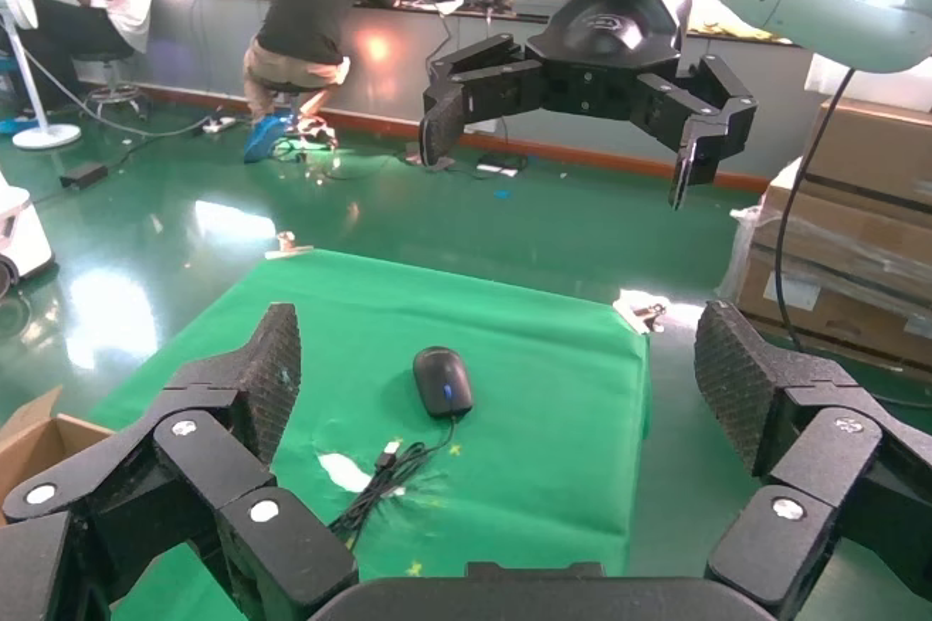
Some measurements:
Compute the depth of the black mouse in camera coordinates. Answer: 0.698 m
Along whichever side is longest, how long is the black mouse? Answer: 0.089 m
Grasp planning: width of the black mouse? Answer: 0.060 m
